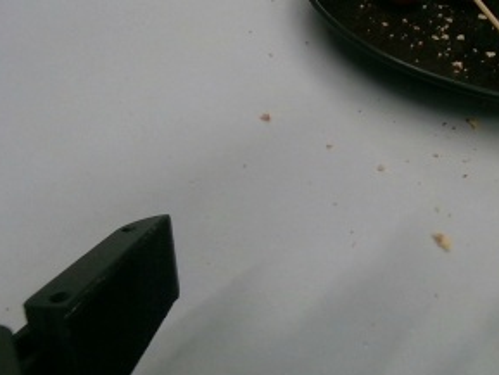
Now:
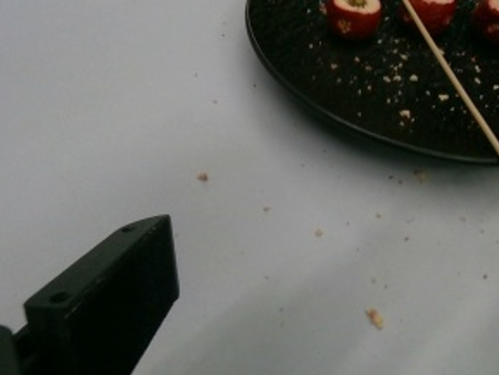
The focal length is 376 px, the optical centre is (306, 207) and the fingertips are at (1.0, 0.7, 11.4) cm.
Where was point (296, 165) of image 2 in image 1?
[353, 110]
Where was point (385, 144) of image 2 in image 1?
[445, 84]
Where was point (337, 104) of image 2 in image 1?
[393, 52]
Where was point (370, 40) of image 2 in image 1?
[415, 5]
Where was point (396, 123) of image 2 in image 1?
[451, 71]
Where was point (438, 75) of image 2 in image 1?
[482, 36]
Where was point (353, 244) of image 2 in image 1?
[414, 179]
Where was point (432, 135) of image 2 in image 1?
[486, 81]
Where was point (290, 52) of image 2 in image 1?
[344, 9]
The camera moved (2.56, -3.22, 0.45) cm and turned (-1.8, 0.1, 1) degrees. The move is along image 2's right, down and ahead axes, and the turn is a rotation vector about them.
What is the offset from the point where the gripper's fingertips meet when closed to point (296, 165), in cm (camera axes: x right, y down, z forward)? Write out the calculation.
Match in image 1: (353, 110)
Lens distortion: small
Without the rotation = (353, 110) rotated by (1.8, -0.1, -1) degrees = (351, 97)
Parallax in y = 97 - 165 = -68 px
Pixels from centre = 97 - 207 = -110 px
Depth = (focal length * move down - pixels from centre * move ahead) / parallax = (376 * (-3.22) - (-110) * 0.45) / (-68) = (-1210.72 - (-49.5)) / (-68) = -1161.22 / (-68) = 17.1 cm
Right of the camera = (x - centre x) * depth / focal length = (296 - 306) * 17.1 / 376 = -0.5 cm
Down from the camera = (y - centre y) * depth / focal length = (165 - 207) * 17.1 / 376 = -1.9 cm
Offset = (right, down, depth) - fingertips = (-0.5, -1.9, 17.1) - (1.0, 0.7, 11.4) = (-1.5, -2.6, 5.7) cm
Between the fingers? no
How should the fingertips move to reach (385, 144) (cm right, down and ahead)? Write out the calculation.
Match in image 1: (445, 84)
Lens distortion: small
Without the rotation = (445, 84) rotated by (1.8, -0.1, -1) degrees = (443, 68)
Parallax in y = 68 - 144 = -76 px
Pixels from centre = 68 - 207 = -139 px
Depth = (focal length * move down - pixels from centre * move ahead) / parallax = (376 * (-3.22) - (-139) * 0.45) / (-76) = (-1210.72 - (-62.55)) / (-76) = -1148.17 / (-76) = 15.1 cm
Right of the camera = (x - centre x) * depth / focal length = (385 - 306) * 15.1 / 376 = 3.2 cm
Down from the camera = (y - centre y) * depth / focal length = (144 - 207) * 15.1 / 376 = -2.5 cm
Offset = (right, down, depth) - fingertips = (3.2, -2.5, 15.1) - (1.0, 0.7, 11.4) = (2.2, -3.2, 3.7) cm
Between the fingers? no
